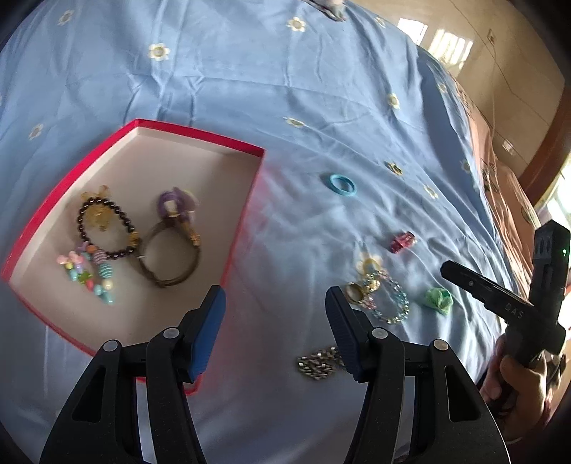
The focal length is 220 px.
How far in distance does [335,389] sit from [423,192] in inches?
16.58

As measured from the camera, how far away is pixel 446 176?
504 millimetres

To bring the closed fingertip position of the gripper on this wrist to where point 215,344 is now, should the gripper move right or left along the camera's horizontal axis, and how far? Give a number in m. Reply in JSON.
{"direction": "left", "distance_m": 0.045}

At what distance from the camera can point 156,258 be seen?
0.174m

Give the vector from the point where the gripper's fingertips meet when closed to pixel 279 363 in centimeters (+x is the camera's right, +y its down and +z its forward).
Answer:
(0.3, 6.4, 1.9)

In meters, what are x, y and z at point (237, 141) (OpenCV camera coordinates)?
(-0.051, -0.128, 0.279)

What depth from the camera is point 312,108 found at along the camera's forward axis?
417mm

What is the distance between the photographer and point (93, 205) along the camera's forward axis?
0.507 feet

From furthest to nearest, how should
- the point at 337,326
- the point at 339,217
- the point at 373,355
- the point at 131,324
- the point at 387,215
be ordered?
the point at 387,215 → the point at 339,217 → the point at 131,324 → the point at 337,326 → the point at 373,355

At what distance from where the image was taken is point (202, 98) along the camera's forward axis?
357mm

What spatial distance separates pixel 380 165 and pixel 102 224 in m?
0.435

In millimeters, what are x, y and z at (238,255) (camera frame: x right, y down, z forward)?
(-34, 19, 203)

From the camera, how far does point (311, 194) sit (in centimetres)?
28.3

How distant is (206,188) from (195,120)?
0.159 meters

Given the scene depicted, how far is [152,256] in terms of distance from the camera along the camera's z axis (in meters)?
0.174

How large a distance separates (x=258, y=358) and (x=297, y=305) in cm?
5.8

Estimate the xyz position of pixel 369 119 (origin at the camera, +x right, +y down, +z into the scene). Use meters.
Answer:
(0.238, -0.290, 0.460)

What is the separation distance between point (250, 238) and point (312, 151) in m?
0.184

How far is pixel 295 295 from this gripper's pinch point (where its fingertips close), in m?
0.064

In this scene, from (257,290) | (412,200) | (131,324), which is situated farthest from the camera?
(412,200)

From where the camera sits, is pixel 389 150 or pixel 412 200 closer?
pixel 412 200

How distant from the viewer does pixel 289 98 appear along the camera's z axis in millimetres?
411

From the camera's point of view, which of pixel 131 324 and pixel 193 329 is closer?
pixel 193 329

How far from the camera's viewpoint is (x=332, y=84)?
0.427 meters

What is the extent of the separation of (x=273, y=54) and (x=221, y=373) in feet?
1.845

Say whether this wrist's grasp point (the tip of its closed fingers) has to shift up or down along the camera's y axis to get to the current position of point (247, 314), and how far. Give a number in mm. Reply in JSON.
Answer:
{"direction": "down", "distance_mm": 29}

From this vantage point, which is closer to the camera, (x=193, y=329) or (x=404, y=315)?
(x=193, y=329)
